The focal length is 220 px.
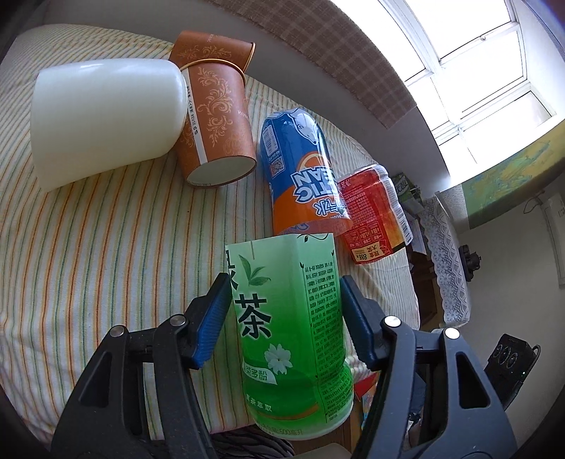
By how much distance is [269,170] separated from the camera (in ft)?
0.603

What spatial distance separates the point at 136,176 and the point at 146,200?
0.020m

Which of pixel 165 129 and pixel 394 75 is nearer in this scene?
pixel 165 129

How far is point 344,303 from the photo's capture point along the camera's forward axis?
0.325 feet

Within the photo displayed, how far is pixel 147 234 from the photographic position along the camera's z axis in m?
0.118

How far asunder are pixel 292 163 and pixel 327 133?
0.240 metres

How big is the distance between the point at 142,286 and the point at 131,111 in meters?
0.097

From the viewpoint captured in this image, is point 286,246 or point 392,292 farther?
point 392,292

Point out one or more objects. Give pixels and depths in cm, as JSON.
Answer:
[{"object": "green cup", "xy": [287, 318], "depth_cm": 8.5}]

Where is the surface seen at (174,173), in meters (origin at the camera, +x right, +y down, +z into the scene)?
(-0.082, -0.038, 0.146)

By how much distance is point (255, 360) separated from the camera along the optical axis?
8.7 centimetres

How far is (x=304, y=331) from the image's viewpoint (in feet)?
0.276

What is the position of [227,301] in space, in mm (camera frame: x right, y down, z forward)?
(-29, 40, 105)

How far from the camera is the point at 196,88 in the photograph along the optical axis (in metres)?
0.117

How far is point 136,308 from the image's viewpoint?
97 mm

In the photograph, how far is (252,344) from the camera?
8.9 cm

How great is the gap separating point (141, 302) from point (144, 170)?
0.090m

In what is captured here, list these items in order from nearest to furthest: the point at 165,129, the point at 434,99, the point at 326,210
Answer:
1. the point at 165,129
2. the point at 326,210
3. the point at 434,99
